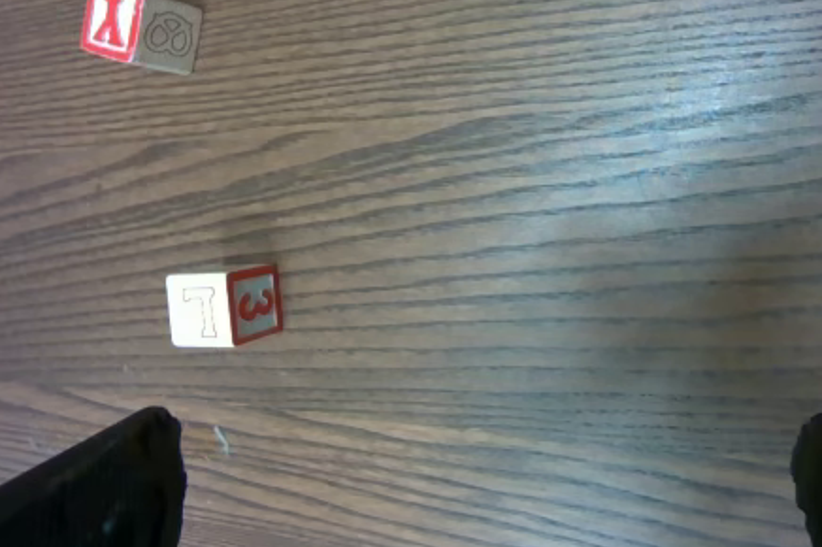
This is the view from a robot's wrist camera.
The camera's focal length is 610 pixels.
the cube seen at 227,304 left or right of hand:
left
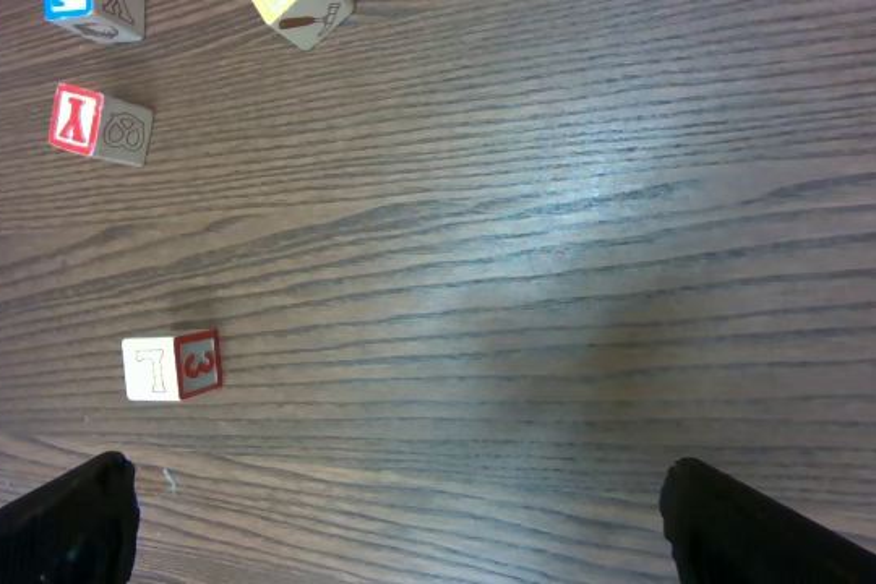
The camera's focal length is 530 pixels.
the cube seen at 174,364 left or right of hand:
left
